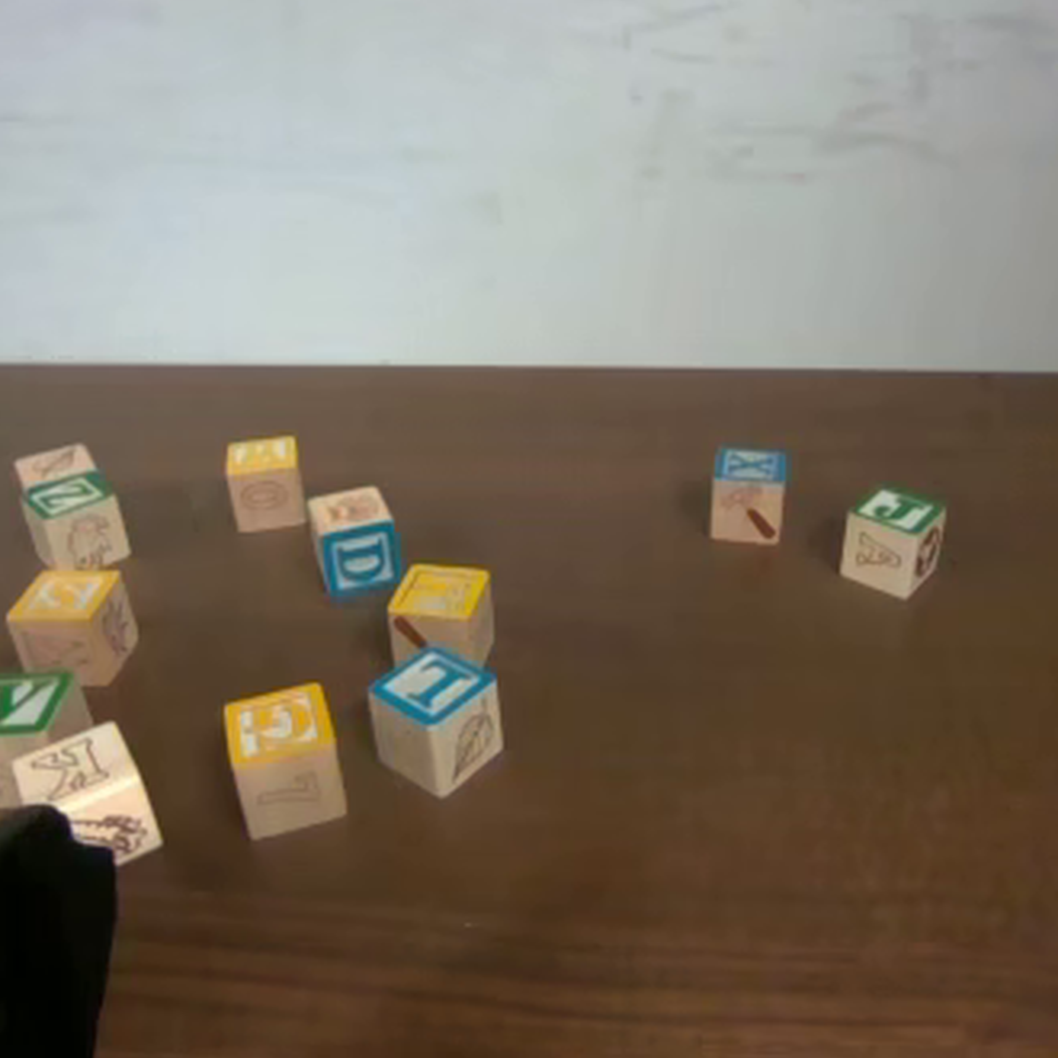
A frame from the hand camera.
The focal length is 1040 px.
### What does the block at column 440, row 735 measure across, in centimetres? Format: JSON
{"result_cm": 4.5}

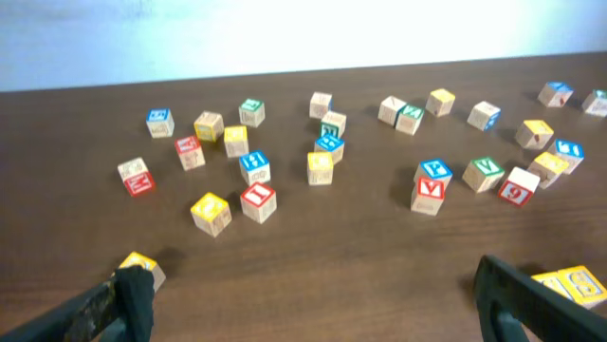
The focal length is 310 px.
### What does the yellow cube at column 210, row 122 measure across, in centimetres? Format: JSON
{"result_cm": 4.1}

